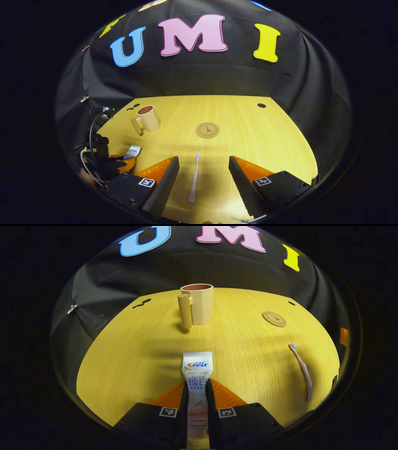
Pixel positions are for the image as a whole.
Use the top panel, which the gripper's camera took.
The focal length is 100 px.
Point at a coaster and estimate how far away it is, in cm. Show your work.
Position in the image: (207, 130)
Edge pixels: (196, 130), (218, 130)
Apparent size = 218 − 196 = 22 px
Physical size ≈ 8.8 cm
Distance from the camera = focal length × physical size / apparent size = 100 × 8.8 / 22 = 40.0 cm
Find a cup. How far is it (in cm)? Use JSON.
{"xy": [148, 118], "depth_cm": 34.6}
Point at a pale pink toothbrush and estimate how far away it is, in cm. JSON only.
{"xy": [194, 177], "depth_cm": 21.7}
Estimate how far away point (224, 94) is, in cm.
61.8
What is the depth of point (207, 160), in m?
0.266
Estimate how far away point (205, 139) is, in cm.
34.0
